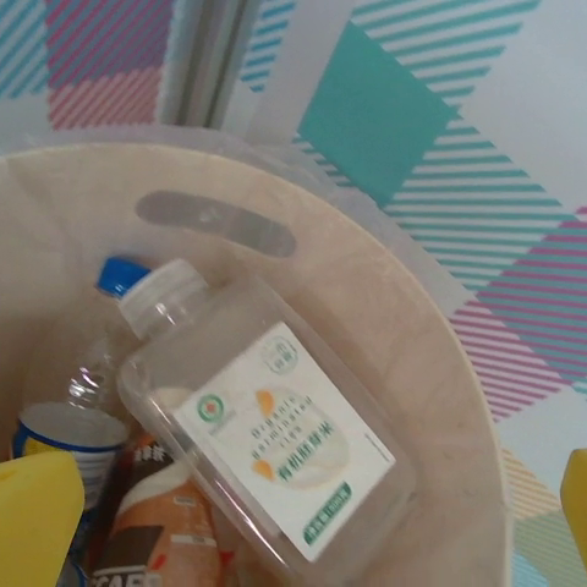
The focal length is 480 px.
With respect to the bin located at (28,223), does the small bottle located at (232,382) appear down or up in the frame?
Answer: down
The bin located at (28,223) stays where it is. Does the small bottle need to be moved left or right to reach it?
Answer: left
